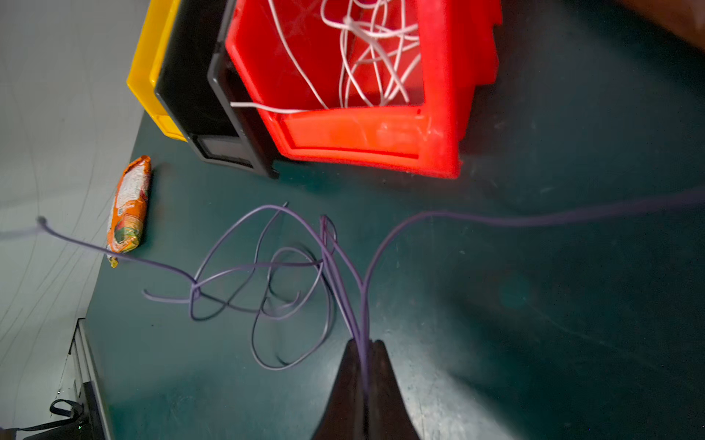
[request] How far is the surface at (456, 364) from me, looking through this camera?
[A] 22 cm
[B] 12 cm
[C] 41 cm
[D] 76 cm
[reply] [B] 12 cm
[request] Does the camera see the surface at (627, 280) at a greater distance than the surface at (191, 303)?
[A] Yes
[B] No
[reply] [B] No
[request] What distance separates the surface at (627, 280) from the surface at (214, 406)?
[A] 18 cm
[B] 12 cm
[C] 7 cm
[D] 29 cm
[reply] [D] 29 cm
[request] Which one is closer up, the surface at (606, 418) or the surface at (210, 407)?
[A] the surface at (606, 418)
[B] the surface at (210, 407)
[reply] [A] the surface at (606, 418)
[request] Please report the distance between the lens and the surface at (257, 211).
[A] 12 cm
[B] 48 cm
[C] 96 cm
[D] 24 cm
[reply] [D] 24 cm
[request] Find the distance between the surface at (214, 406) and the camera.
[A] 22 cm
[B] 35 cm
[reply] [A] 22 cm
[request] How far off is the surface at (606, 418) from the surface at (456, 364)?
[A] 5 cm
[B] 11 cm
[reply] [A] 5 cm
